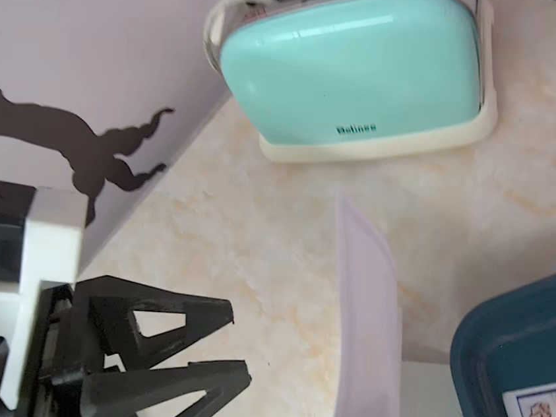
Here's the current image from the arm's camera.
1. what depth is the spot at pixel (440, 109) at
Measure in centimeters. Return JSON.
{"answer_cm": 43.6}
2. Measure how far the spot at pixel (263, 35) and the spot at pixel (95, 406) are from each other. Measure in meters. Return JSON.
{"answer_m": 0.313}
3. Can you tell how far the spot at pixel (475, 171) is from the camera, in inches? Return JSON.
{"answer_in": 18.5}
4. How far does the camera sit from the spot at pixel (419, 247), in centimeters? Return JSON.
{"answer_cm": 46.3}
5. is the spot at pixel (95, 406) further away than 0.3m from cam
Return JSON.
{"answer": false}
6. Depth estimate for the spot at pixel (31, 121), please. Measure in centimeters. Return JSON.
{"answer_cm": 57.8}
